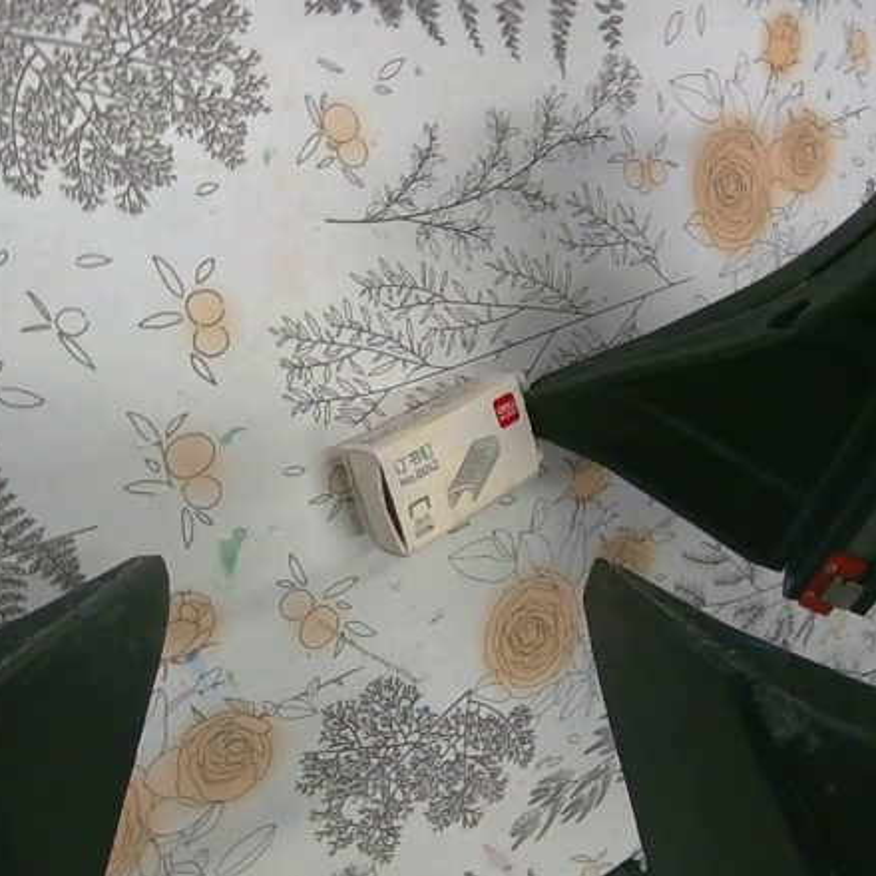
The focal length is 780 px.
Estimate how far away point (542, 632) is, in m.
0.259
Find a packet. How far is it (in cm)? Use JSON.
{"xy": [437, 464], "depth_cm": 20.7}
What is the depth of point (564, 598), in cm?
26.2
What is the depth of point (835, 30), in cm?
28.9
